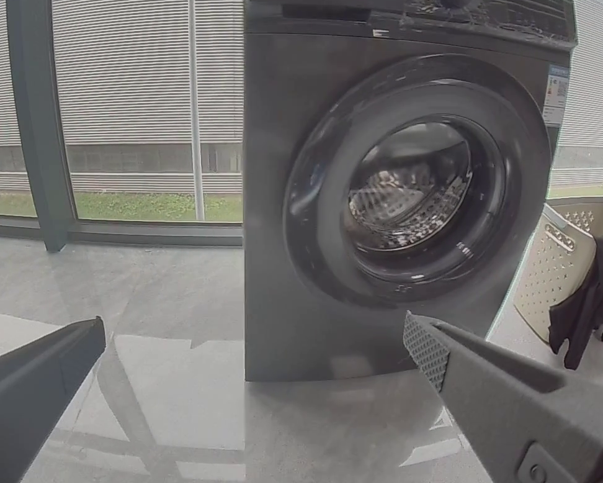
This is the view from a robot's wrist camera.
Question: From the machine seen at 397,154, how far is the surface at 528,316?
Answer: approximately 76.6cm

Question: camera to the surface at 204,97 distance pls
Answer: approximately 96.7cm

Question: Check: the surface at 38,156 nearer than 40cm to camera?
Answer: no

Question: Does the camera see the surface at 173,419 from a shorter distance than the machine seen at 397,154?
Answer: no

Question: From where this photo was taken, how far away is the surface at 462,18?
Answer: approximately 36.9cm

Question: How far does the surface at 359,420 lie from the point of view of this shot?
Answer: approximately 68.5cm

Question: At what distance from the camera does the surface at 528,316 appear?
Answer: approximately 91.8cm

